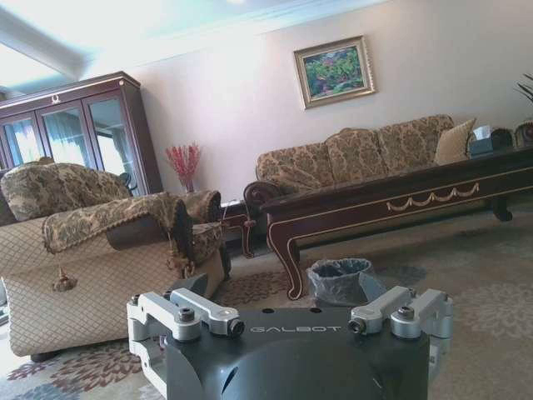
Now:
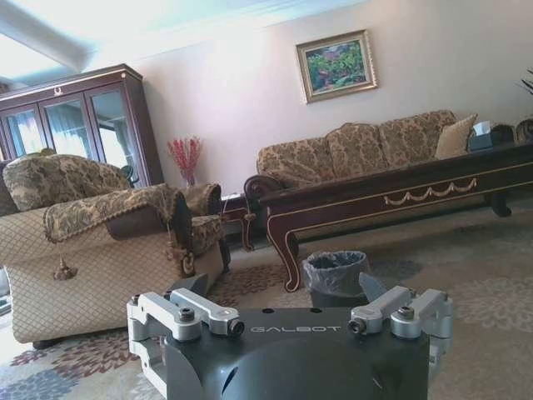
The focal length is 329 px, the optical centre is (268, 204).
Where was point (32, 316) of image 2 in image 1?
[30, 328]
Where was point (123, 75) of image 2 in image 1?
[121, 82]
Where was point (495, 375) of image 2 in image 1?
[508, 386]
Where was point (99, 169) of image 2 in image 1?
[98, 177]
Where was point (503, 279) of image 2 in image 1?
[509, 285]
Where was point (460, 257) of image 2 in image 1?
[464, 263]
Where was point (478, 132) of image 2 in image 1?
[478, 137]
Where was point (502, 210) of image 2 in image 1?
[503, 214]
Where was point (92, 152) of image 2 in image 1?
[90, 159]
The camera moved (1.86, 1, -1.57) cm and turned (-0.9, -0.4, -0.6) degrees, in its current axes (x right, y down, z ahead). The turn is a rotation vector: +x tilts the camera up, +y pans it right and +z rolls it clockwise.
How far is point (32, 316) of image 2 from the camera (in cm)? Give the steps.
Match in image 1: (30, 328)
Lens distortion: small
With the camera's turn undone = (30, 328) rotated by (0.9, 0.4, 0.6) degrees = (34, 319)
Shift in y = 319 − 316 = 3 px, too small to triangulate
Depth ≈ 156.1 cm
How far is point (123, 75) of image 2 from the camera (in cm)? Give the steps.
Match in image 1: (121, 82)
Lens distortion: small
With the camera's turn undone = (121, 82) rotated by (0.9, 0.4, 0.6) degrees = (124, 75)
Shift in x = 124 − 123 = 1 px, too small to triangulate
Depth ≈ 331.8 cm
